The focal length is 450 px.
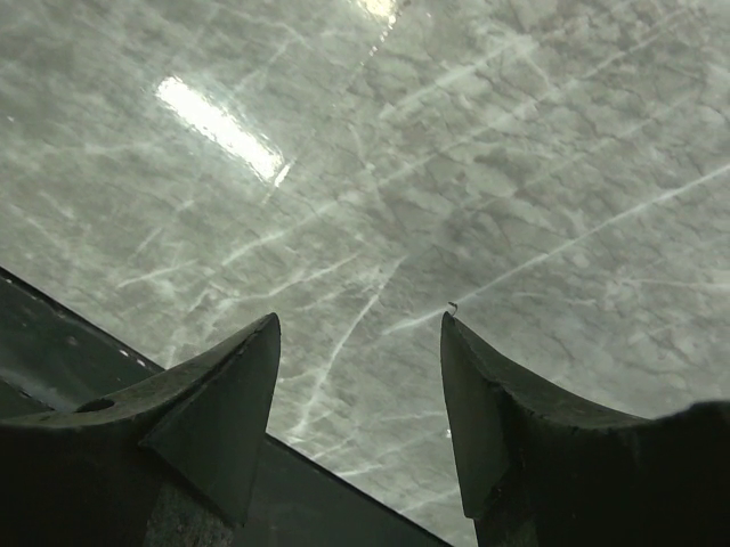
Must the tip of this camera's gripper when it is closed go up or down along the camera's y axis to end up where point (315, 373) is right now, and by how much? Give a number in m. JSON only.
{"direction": "down", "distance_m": 0.043}

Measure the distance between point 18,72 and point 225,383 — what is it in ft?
0.718

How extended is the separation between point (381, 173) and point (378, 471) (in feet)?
0.639

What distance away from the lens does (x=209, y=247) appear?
243 mm

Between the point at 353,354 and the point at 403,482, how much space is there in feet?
0.341

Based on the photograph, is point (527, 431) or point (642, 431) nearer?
point (642, 431)

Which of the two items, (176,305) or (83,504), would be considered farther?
(176,305)

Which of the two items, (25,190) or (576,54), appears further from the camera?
(25,190)

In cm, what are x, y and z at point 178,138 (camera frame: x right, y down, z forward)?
(-9.8, -6.7, 22.3)

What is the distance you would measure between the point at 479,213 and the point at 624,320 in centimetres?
10.7

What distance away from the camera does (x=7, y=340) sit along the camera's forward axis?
0.262m

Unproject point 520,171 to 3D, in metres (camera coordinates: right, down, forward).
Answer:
(0.074, -0.050, 0.225)

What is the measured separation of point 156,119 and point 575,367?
0.267 m

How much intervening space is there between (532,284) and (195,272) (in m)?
0.187

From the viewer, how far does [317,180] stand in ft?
0.751

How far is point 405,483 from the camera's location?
30.0cm

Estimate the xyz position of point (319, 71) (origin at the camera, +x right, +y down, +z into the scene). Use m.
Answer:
(-0.026, -0.095, 0.211)

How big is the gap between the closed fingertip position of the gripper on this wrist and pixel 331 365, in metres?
0.126

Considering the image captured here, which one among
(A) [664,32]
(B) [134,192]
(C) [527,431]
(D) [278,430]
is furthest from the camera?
(D) [278,430]

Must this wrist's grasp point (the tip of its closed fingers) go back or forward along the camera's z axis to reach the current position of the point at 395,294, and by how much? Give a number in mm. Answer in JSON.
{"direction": "forward", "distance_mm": 101}

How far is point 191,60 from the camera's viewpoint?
0.691 ft

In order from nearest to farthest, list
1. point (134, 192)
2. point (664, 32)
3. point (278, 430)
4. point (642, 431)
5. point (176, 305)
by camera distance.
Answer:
point (642, 431) < point (664, 32) < point (134, 192) < point (176, 305) < point (278, 430)

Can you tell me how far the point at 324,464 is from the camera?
29.5 cm

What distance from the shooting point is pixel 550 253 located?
240 mm

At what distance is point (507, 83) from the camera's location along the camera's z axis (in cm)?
21.0

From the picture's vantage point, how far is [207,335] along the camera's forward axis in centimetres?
26.3

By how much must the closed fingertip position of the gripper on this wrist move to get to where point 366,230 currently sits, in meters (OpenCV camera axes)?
(0.001, -0.040, 0.088)
